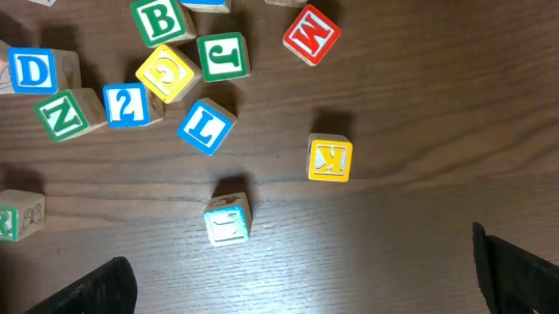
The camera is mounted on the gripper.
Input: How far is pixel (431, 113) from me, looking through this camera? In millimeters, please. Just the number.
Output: 268
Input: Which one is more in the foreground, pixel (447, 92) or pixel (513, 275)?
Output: pixel (513, 275)
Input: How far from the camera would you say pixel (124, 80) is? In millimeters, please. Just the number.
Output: 264
